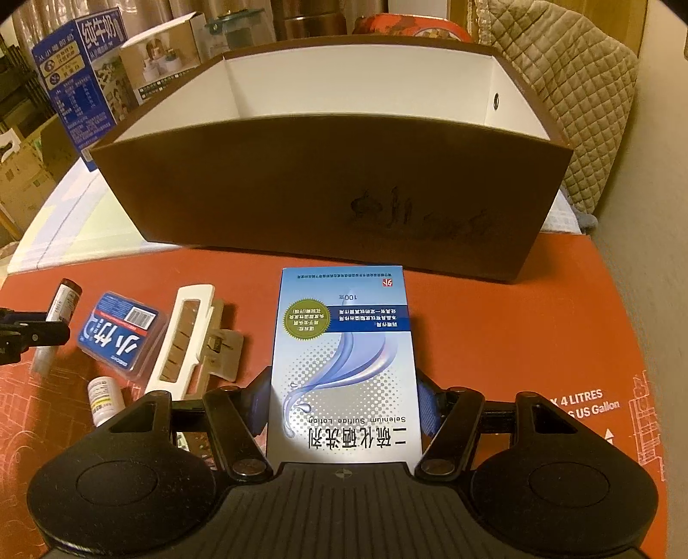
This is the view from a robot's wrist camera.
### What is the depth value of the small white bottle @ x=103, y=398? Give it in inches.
6.6

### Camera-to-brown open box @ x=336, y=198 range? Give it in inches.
7.5

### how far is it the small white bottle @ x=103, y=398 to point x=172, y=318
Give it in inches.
3.1

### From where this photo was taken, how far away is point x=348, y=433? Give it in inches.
4.2

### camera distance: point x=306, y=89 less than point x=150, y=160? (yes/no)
No.

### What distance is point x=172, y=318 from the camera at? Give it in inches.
7.7

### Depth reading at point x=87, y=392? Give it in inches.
7.7

